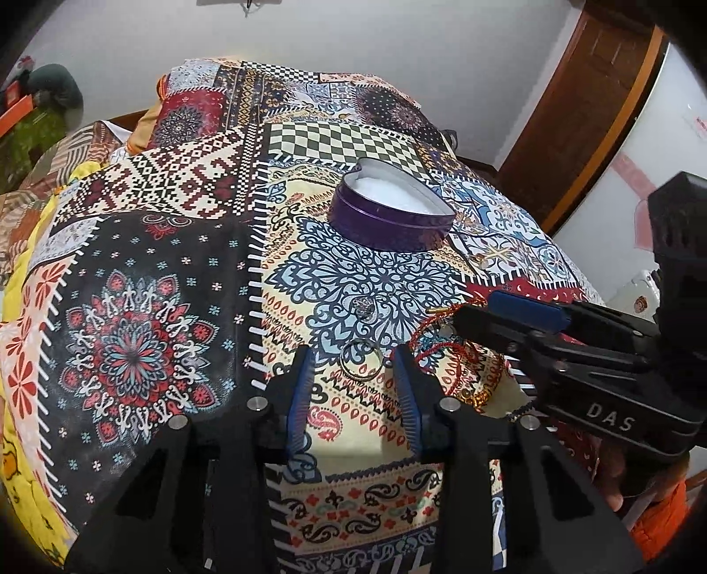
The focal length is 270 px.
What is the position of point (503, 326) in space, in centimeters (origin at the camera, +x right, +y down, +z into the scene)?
(7.5, 2.1, 12.1)

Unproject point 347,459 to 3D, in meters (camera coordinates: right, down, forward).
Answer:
(-0.003, 0.076, 0.100)

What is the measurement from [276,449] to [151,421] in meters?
0.09

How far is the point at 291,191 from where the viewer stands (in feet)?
0.70

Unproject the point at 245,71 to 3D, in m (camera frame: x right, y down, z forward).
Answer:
(-0.273, -0.531, 0.479)

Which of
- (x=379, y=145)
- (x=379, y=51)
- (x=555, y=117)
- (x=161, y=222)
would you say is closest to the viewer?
(x=161, y=222)

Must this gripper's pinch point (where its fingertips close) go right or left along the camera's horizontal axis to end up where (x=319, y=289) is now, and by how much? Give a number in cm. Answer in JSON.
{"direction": "left", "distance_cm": 2.0}

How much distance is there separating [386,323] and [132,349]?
0.15m

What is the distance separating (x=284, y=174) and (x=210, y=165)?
7.9 cm

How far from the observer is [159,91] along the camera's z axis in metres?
0.40

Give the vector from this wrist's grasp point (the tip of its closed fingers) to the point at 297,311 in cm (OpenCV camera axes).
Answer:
(-3.0, -2.0, 1.1)

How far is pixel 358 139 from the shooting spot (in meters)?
0.32

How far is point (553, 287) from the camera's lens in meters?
0.26

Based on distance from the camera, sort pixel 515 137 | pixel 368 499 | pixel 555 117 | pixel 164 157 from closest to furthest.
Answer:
pixel 368 499 < pixel 164 157 < pixel 555 117 < pixel 515 137

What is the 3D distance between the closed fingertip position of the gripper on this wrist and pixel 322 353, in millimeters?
16

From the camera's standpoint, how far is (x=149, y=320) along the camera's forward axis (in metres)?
0.12

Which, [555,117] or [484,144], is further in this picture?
[484,144]

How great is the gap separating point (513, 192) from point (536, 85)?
3.100 ft

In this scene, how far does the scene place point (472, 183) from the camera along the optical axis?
0.36 metres

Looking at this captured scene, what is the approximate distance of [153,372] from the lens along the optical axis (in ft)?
0.36

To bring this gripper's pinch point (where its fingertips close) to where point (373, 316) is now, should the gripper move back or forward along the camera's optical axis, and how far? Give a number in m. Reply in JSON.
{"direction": "forward", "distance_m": 0.022}

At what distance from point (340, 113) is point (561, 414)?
27.24 inches

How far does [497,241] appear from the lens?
26.5 centimetres

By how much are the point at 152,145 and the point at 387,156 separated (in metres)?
0.47

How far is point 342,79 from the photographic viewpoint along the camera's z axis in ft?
2.13

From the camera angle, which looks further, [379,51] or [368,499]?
[379,51]
